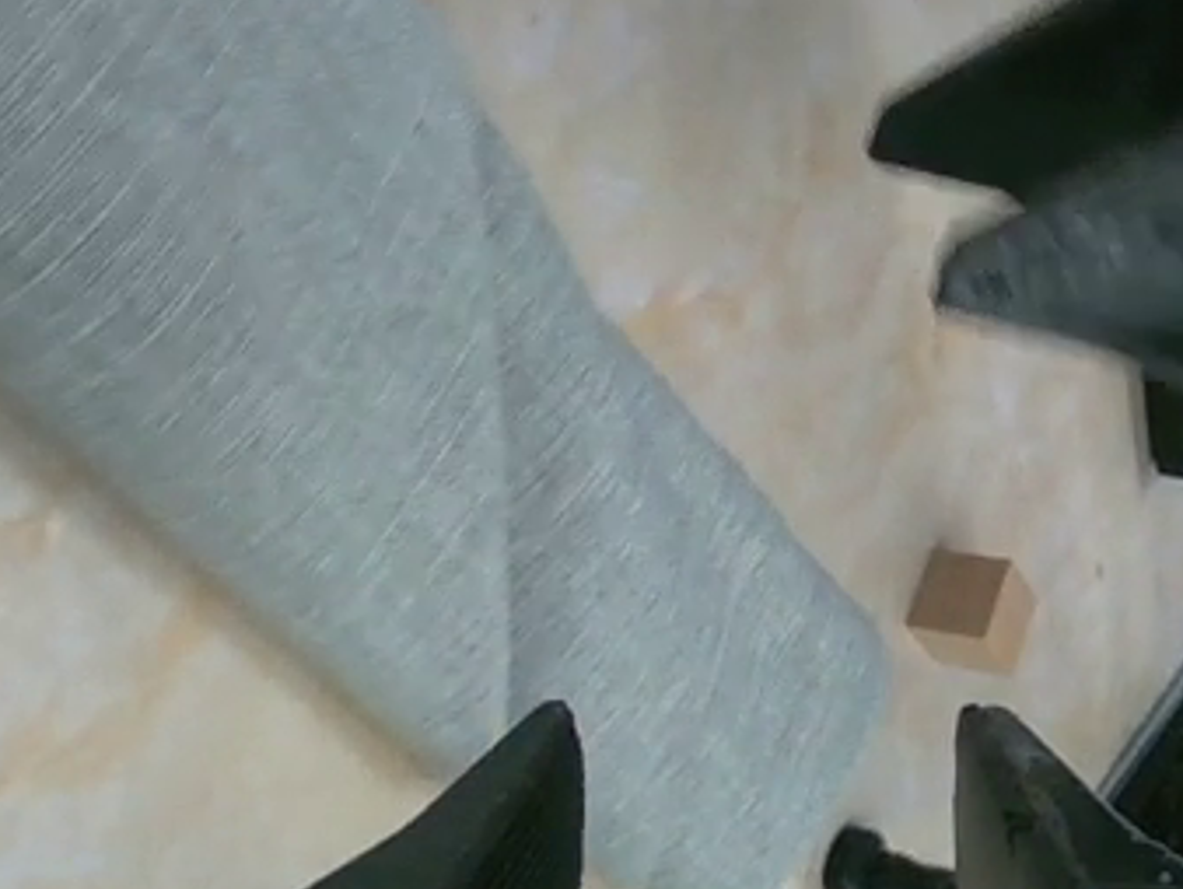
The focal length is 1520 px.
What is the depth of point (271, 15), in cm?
19.0
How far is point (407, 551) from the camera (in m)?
0.234
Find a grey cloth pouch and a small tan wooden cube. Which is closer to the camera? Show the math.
Grey cloth pouch: at (50, 22), depth ≈ 16.5 cm
Small tan wooden cube: at (978, 600), depth ≈ 42.0 cm
Comparison: 16.5 < 42.0
Closer to the camera: grey cloth pouch
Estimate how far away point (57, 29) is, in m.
0.166
